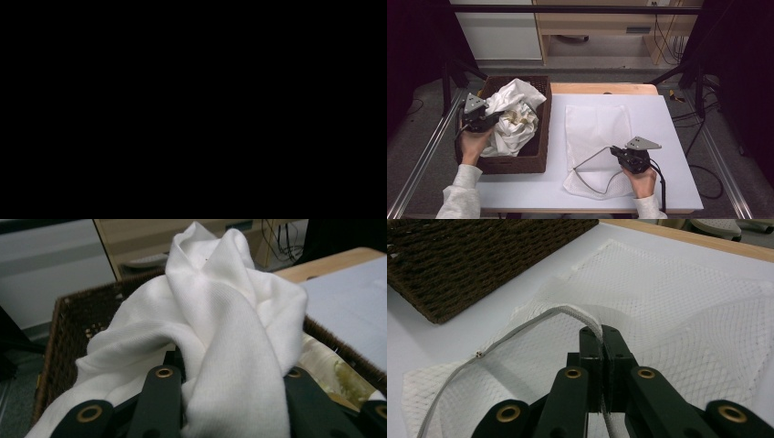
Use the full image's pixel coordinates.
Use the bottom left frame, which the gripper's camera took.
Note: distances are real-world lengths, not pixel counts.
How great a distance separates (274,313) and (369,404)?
0.150ft

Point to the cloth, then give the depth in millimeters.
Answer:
(220, 318), 86 millimeters

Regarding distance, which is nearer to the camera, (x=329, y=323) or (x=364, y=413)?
(x=364, y=413)

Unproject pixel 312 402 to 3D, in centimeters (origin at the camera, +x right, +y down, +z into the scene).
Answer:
(3.5, 2.2, 6.1)

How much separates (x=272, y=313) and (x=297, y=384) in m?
0.034

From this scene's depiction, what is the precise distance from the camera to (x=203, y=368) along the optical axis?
0.072 m

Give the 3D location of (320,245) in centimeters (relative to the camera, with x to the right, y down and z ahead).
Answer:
(78.3, -51.4, 127.1)

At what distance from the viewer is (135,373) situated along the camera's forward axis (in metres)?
0.109

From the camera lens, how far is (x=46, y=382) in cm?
18.0

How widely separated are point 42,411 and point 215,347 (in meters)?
0.164

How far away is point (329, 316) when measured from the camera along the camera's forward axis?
37.4 centimetres

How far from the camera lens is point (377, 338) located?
1.082ft

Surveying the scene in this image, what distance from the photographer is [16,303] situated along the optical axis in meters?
1.220

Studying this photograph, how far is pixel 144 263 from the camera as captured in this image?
171.6 cm

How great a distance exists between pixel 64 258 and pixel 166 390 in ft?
4.505

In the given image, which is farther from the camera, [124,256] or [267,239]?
[267,239]

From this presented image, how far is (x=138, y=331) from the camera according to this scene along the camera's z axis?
3.94 inches

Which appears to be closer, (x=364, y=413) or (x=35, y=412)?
(x=364, y=413)
